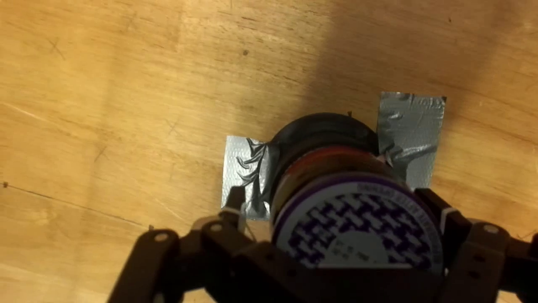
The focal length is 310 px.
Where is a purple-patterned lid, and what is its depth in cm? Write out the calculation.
Pixel: (354, 222)
Edge pixels: (278, 217), (436, 225)
Size in the image = √((436 − 278)² + (225 − 217)²) = 158 px
True size ≈ 6.2 cm
Depth = focal length × true size / size in the image = 310 × 6.2 / 158 = 12.2 cm
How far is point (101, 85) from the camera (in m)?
0.250
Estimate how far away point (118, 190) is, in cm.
26.8
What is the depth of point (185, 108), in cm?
25.0
